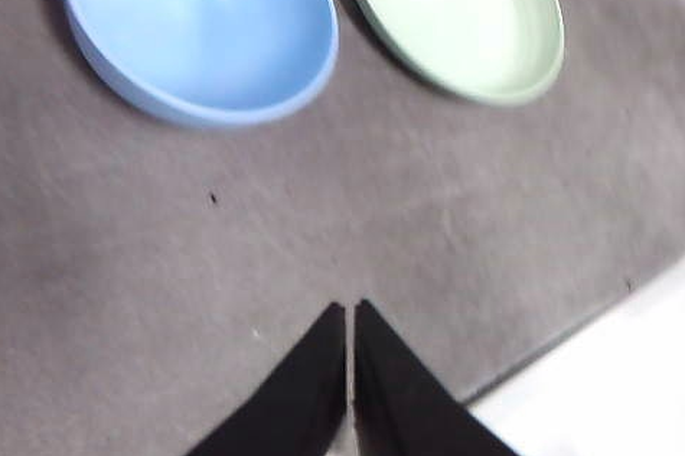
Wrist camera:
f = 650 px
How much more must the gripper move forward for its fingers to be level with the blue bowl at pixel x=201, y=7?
0.268 metres.
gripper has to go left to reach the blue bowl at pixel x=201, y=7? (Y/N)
Y.
